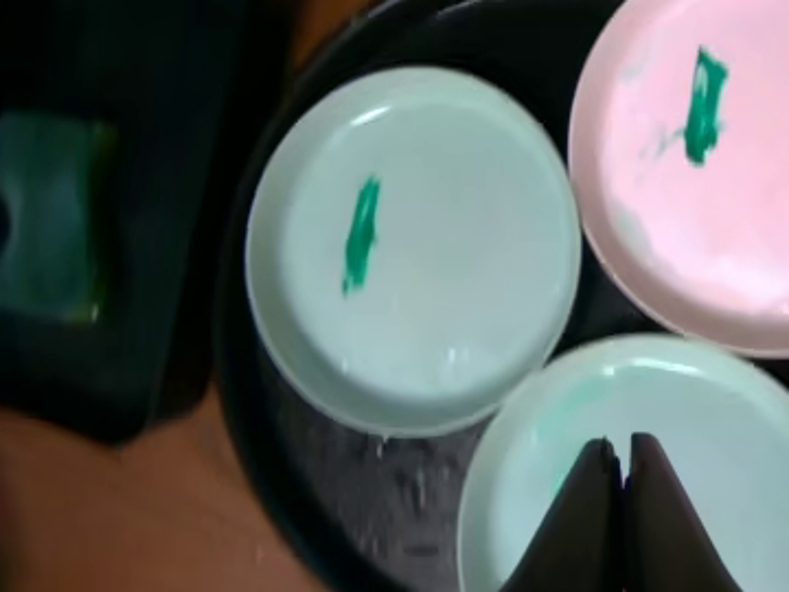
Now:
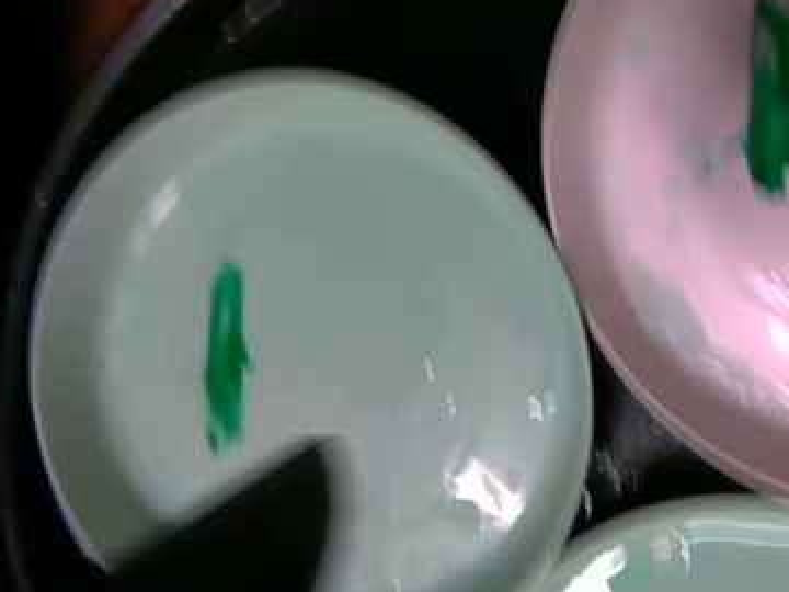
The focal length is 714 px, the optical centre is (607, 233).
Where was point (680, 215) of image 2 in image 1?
[644, 172]
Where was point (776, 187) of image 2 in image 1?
[700, 158]
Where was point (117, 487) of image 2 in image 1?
[282, 311]
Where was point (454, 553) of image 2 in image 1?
[485, 370]
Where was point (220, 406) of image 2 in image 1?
[352, 266]
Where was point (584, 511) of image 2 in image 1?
[560, 345]
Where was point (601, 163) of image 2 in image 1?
[602, 136]
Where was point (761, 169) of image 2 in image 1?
[692, 148]
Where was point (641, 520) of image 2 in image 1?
[594, 346]
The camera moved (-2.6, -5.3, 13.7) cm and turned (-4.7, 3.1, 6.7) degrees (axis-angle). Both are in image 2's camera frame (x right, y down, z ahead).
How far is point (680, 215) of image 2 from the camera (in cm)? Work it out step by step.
Match in image 1: (644, 172)
Lens distortion: small
Corrected for the turn = (644, 172) rotated by (4.7, -3.1, -6.7) degrees = (595, 111)
Shift in y = 111 - 215 = -104 px
Pixels from centre = 111 - 233 = -122 px
Depth = (focal length * move down - pixels from centre * move ahead) / shift = (714 * (-5.3) - (-122) * 13.7) / (-104) = (-3784.2 - (-1671.4)) / (-104) = -2112.8 / (-104) = 20.3 cm
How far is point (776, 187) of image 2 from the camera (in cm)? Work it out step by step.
Match in image 1: (700, 158)
Lens distortion: small
Corrected for the turn = (700, 158) rotated by (4.7, -3.1, -6.7) degrees = (649, 91)
Shift in x = 649 - 776 = -127 px
Pixels from centre = 649 - 607 = 42 px
Depth = (focal length * move right - pixels from centre * move ahead) / shift = (714 * (-2.6) - 42 * 13.7) / (-127) = (-1856.4 - 575.4) / (-127) = -2431.8 / (-127) = 19.1 cm
